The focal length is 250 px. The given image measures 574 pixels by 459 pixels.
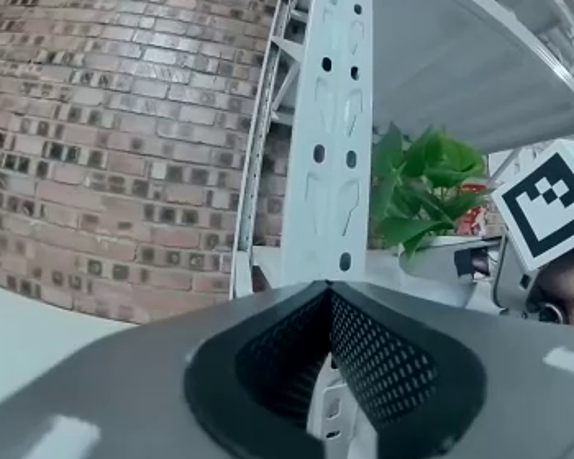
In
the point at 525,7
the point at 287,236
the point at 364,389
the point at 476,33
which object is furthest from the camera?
the point at 525,7

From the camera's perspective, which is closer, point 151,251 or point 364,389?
point 364,389

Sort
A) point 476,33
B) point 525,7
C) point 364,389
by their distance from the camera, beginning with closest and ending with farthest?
point 364,389 → point 476,33 → point 525,7

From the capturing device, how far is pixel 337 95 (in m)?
0.134

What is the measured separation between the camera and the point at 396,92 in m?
0.494

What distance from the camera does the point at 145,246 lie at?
70.0 cm

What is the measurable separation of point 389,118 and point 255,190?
1.520 feet

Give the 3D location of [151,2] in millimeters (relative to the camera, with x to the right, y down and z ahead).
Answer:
(-530, -753, 604)

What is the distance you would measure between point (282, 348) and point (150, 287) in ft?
2.459

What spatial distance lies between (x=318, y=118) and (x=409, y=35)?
0.344 m

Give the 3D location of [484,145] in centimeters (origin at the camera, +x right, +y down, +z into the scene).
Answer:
(77.5, -29.6, 74.0)

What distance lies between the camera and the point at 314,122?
133mm

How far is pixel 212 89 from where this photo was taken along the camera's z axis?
695mm

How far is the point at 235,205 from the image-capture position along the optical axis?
74.8 centimetres

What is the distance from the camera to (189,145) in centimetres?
70.0

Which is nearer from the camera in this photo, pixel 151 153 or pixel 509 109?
pixel 509 109

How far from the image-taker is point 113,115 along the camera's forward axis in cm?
63.9

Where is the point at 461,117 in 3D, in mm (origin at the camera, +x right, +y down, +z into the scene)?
(505, -306, 550)

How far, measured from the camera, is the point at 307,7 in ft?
2.131

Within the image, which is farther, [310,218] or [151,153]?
[151,153]

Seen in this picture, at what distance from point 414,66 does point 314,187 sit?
0.435 metres

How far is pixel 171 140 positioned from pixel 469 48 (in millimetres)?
784

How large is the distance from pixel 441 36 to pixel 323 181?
38.4 centimetres
